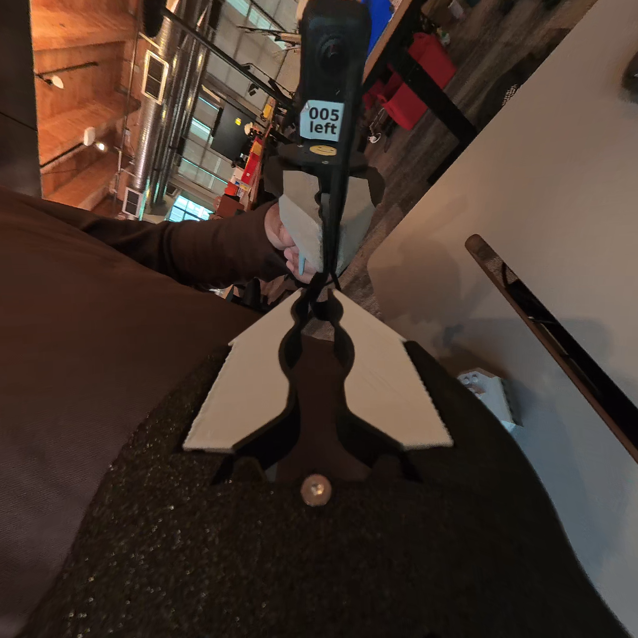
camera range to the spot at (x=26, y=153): 215.1 cm
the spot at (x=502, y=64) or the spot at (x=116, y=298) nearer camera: the spot at (x=116, y=298)
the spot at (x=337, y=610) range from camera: 3.8 cm
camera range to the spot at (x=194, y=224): 40.4 cm
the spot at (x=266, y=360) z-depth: 8.8 cm
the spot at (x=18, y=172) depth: 224.6 cm
